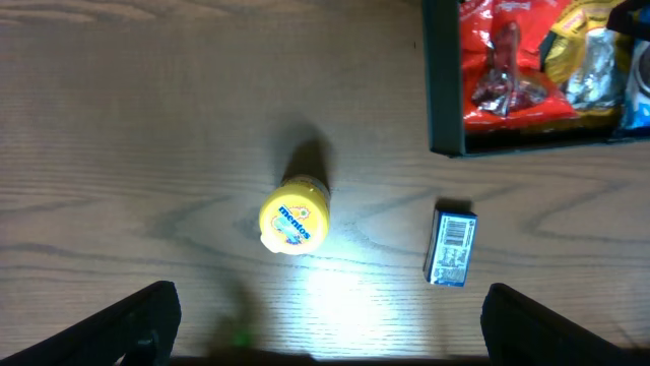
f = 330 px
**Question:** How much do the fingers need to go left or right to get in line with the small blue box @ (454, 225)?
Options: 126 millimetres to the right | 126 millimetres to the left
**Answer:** 126 millimetres to the right

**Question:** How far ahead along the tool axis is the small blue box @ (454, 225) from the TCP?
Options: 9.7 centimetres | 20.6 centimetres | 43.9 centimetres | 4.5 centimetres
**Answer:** 20.6 centimetres

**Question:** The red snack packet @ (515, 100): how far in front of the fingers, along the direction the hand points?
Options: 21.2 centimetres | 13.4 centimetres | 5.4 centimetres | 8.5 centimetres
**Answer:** 21.2 centimetres

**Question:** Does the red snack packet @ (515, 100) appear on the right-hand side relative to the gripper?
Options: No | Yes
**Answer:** Yes

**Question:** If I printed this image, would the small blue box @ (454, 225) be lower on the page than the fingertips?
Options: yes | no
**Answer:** no

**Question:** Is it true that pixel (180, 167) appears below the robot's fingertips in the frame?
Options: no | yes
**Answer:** no

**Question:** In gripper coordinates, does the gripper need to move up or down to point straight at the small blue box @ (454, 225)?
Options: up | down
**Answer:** down

